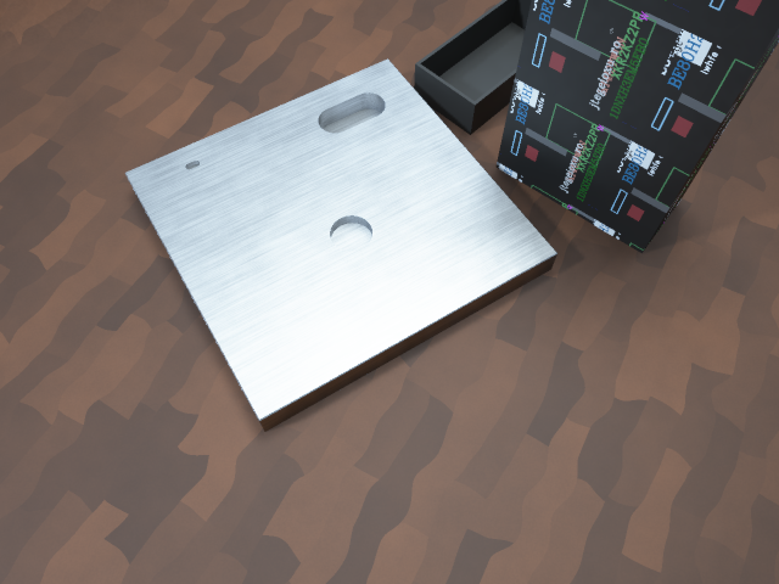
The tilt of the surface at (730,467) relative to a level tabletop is 0°.
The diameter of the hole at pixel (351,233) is 22 mm.
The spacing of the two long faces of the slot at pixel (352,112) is 19 mm.
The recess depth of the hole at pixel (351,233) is 7 mm.
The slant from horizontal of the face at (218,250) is 0°.
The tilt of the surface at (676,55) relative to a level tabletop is 90°.
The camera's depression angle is 61°.
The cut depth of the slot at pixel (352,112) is 13 mm.
